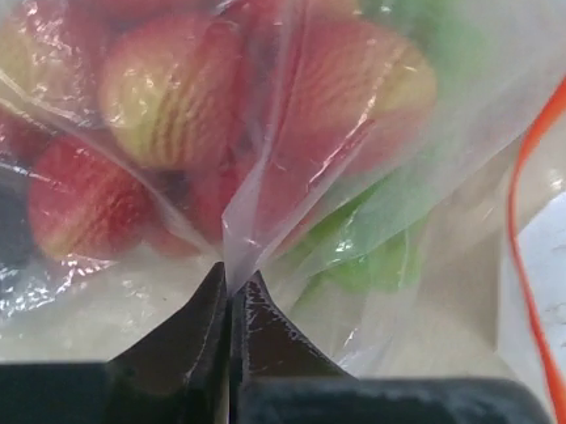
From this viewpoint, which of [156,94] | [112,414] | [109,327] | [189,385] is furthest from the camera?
[109,327]

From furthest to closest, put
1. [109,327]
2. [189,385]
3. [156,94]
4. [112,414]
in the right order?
1. [109,327]
2. [156,94]
3. [189,385]
4. [112,414]

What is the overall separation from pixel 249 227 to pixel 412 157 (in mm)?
70

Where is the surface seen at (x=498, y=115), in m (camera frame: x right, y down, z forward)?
(0.086, -0.039, 0.204)

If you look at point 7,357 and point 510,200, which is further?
point 510,200

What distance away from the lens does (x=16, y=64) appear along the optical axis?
0.568 feet

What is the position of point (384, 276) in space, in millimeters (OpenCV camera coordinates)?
(40, 25, 204)

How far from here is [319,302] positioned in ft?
0.659

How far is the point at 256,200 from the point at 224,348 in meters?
0.101

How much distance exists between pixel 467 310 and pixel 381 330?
0.037m

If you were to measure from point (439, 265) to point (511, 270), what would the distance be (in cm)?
3.1

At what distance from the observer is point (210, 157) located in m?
0.181

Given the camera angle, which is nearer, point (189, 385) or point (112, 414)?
point (112, 414)

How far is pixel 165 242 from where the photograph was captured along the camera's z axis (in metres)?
0.192

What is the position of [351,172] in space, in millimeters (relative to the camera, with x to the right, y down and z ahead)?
(25, -15, 188)

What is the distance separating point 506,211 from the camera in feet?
0.689

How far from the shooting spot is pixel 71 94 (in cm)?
17.4

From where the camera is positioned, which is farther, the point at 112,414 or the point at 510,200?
the point at 510,200

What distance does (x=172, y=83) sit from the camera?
0.550 ft

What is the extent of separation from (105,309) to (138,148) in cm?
6.4

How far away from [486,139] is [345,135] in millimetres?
65

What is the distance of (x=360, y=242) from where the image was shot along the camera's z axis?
199 mm

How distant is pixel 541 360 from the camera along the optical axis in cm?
21.7
